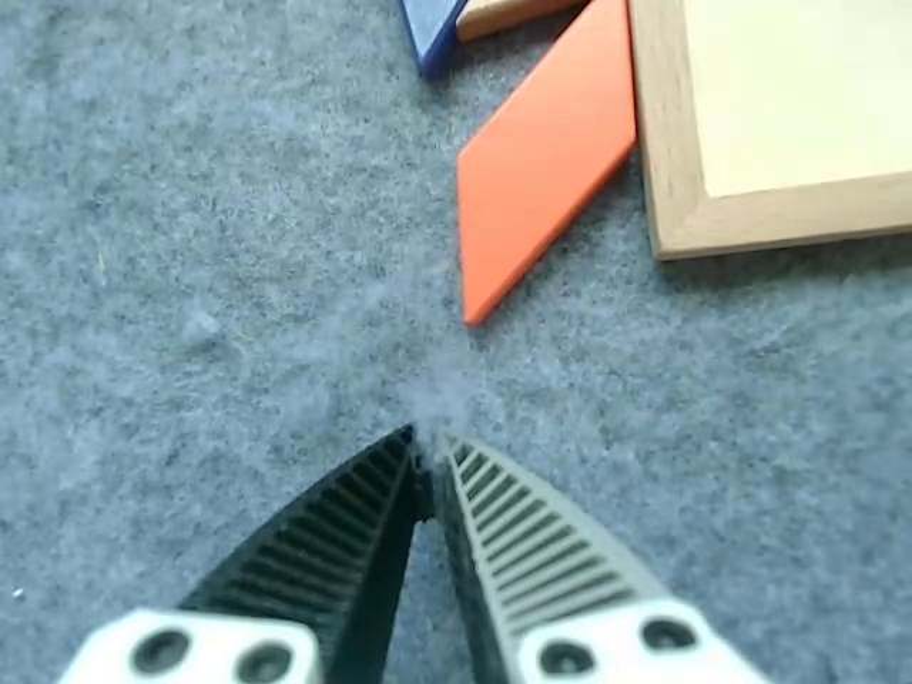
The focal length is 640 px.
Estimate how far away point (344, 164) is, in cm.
14.2
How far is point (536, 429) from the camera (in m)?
0.133
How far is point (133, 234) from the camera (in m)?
0.148
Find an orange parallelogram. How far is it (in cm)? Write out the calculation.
Location: (533, 164)
Edges: (493, 115), (589, 198)
Apparent size = sqrt((589 - 493)^2 + (198 - 115)^2) = 127 px
True size ≈ 2.5 cm
Depth = focal length * true size / apparent size = 640 * 2.5 / 127 = 12.6 cm
